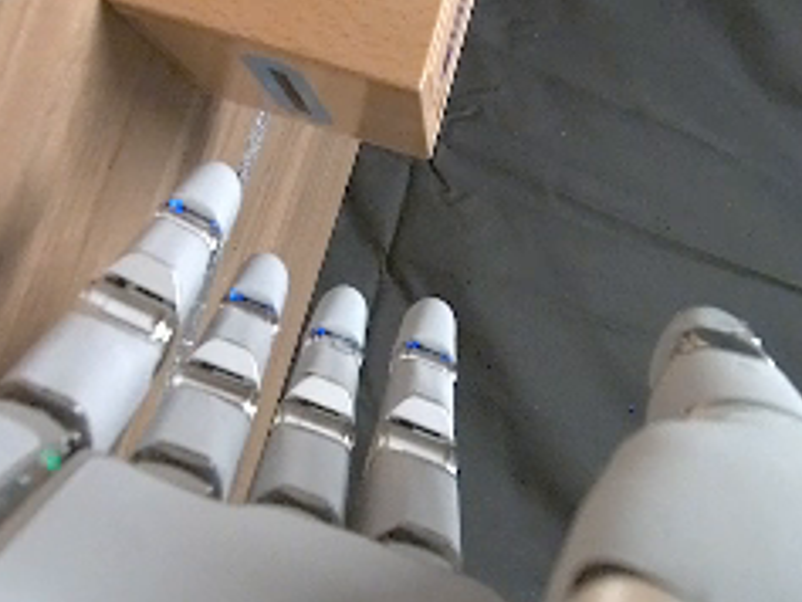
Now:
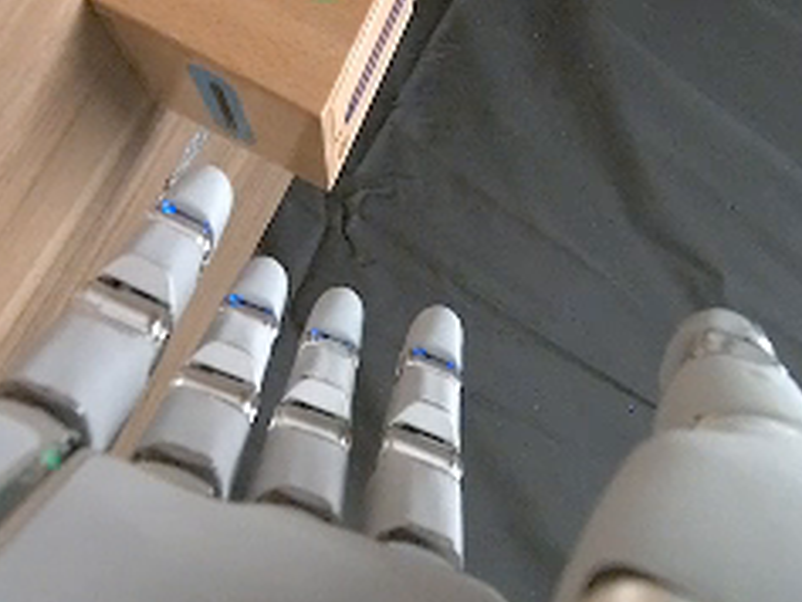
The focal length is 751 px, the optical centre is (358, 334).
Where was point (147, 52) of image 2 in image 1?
[187, 48]
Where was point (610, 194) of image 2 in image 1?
[729, 58]
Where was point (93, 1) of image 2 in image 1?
[111, 2]
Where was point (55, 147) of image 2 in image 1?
[102, 187]
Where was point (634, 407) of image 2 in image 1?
[785, 297]
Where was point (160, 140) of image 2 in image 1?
[222, 132]
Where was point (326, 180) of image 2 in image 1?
[424, 150]
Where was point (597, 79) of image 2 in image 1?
out of view
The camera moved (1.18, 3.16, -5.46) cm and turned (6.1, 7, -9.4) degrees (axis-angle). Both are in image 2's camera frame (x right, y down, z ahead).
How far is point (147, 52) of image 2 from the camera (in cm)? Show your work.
In image 1: (187, 48)
Lens distortion: small, but non-square pixels can throw off triangulation
Depth by eye ≈ 27.8 cm
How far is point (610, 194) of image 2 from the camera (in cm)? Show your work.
In image 1: (729, 58)
Lens distortion: small, but non-square pixels can throw off triangulation
Depth by eye ≈ 80.7 cm
